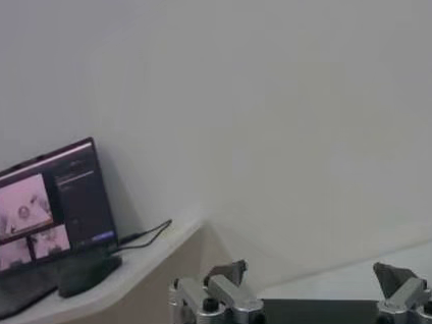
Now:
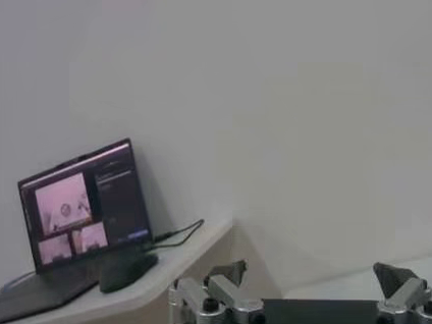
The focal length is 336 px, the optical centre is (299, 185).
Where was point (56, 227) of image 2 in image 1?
[13, 231]
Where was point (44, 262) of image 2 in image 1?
[0, 268]
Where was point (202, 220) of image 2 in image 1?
[170, 221]
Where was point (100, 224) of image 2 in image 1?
[62, 227]
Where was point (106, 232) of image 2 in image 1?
[68, 235]
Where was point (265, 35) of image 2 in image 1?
[232, 32]
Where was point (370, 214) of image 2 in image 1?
[339, 211]
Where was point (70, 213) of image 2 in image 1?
[29, 216]
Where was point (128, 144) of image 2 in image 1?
[91, 143]
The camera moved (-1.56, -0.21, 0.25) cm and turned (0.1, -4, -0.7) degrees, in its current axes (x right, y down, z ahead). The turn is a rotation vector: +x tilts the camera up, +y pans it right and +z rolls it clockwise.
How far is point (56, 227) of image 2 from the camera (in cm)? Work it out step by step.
Match in image 1: (13, 231)
Lens distortion: small
With the camera's turn undone = (13, 231) rotated by (-0.1, 4, 0.7) degrees = (51, 226)
Parallax in x = 51 − 56 = -5 px, too small to triangulate
Estimated depth ≈ 81.8 cm
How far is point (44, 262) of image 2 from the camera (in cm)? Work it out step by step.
Match in image 1: (0, 268)
Lens distortion: small
With the camera's turn undone = (0, 268) rotated by (-0.1, 4, 0.7) degrees = (39, 261)
Parallax in x = 39 − 44 = -5 px, too small to triangulate
Estimated depth ≈ 83.3 cm
